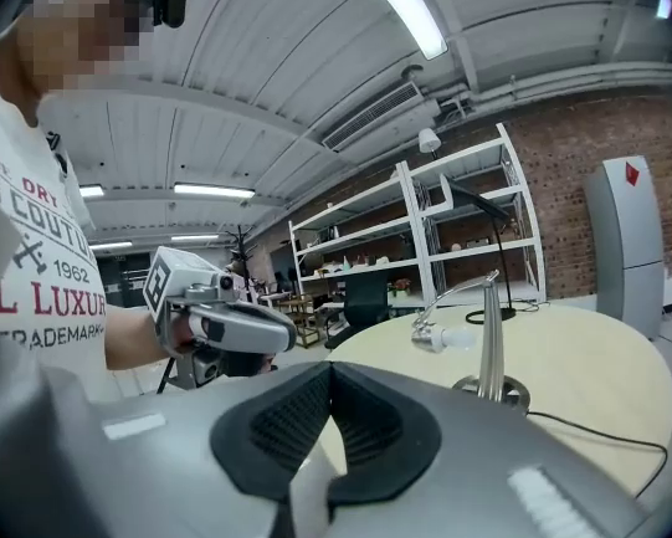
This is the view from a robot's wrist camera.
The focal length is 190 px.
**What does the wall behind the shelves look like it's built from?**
It appears to be made of brick.

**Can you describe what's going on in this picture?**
A person in a white printed T-shirt holds a gripper-like device beside a round pale table with a silver lamp on it, in a large room with white shelves and a brick wall.

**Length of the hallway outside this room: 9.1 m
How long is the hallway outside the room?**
9.1 m

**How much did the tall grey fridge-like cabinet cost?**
The photo can't tell me its price.

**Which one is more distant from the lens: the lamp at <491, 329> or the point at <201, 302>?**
The lamp at <491, 329>

